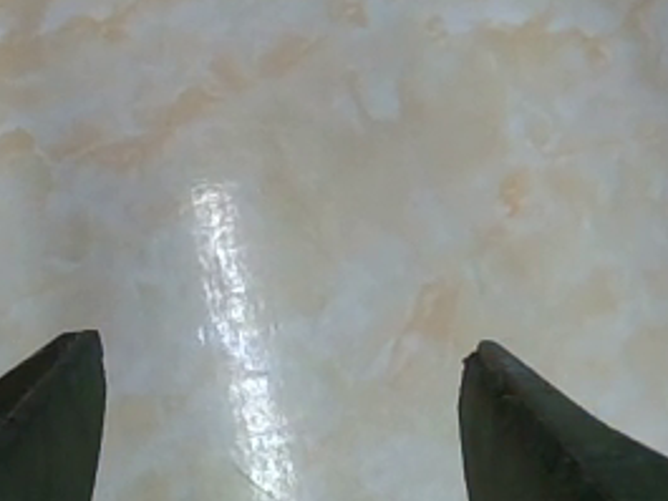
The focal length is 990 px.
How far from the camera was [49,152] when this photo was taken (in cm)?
25.2

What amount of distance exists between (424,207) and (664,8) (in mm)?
124

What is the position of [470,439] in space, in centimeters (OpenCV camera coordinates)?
(1.9, 2.7, 14.2)

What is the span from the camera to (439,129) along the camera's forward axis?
30.9 centimetres

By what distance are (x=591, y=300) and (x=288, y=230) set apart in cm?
11.4

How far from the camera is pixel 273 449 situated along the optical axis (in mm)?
280

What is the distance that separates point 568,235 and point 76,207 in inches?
6.45

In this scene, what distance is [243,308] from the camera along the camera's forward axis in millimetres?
276

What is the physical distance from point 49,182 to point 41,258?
2.0 centimetres

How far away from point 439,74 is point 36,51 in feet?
0.409

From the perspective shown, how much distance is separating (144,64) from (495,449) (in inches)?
6.85

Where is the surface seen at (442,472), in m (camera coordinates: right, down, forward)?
(0.033, 0.068, 0.307)

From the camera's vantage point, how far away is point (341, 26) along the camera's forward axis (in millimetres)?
293

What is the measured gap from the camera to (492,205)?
31.8 cm

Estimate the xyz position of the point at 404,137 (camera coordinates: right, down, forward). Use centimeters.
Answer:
(2.1, -3.5, 30.3)

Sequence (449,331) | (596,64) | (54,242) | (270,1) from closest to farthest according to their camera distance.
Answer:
(54,242)
(270,1)
(449,331)
(596,64)

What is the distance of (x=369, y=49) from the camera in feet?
0.975

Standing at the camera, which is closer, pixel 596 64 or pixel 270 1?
pixel 270 1

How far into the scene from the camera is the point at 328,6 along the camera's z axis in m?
0.291

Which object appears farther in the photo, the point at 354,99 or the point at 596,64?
the point at 596,64

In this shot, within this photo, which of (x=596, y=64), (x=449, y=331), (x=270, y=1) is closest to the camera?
(x=270, y=1)

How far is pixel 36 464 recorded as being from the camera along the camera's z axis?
109 millimetres

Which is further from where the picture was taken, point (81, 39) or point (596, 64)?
point (596, 64)
